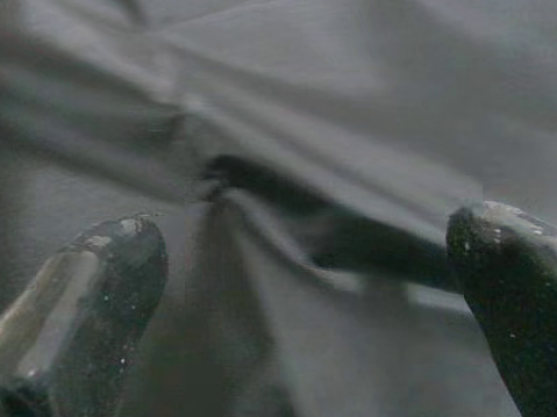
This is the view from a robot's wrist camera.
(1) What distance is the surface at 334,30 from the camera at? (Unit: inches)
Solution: Approx. 8.5 inches
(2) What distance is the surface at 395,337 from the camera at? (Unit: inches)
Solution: Approx. 4.7 inches
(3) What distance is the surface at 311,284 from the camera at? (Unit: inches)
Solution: Approx. 5.1 inches
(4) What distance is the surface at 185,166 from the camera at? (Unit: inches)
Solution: Approx. 5.9 inches
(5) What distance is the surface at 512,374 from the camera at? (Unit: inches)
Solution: Approx. 3.2 inches
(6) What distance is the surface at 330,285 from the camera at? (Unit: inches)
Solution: Approx. 5.1 inches
